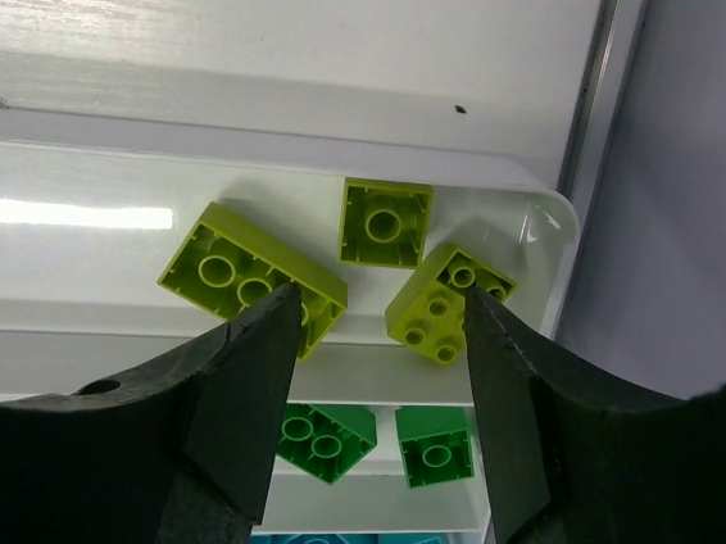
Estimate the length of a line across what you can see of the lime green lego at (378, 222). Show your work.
True size: about 3.1 cm
Edge pixels: (342, 219), (426, 228)
Size in the image = sqrt((426 - 342)^2 + (228 - 219)^2) = 84 px
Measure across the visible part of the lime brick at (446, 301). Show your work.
True size: about 4.5 cm
Edge pixels: (409, 347), (480, 260)
Size in the image = sqrt((480 - 409)^2 + (347 - 260)^2) = 112 px
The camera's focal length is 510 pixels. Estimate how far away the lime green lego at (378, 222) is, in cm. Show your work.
Distance = focal length * true size / size in the image = 510 * 3.1 / 84 = 18.8 cm
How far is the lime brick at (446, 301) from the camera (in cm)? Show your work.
Distance = focal length * true size / size in the image = 510 * 4.5 / 112 = 20.5 cm
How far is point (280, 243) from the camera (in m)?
0.202
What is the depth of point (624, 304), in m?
0.218
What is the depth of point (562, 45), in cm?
18.6
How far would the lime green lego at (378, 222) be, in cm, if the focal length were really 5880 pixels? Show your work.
Distance = focal length * true size / size in the image = 5880 * 3.1 / 84 = 217.0 cm
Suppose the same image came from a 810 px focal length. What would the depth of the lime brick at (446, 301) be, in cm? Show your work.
Distance = focal length * true size / size in the image = 810 * 4.5 / 112 = 32.5 cm
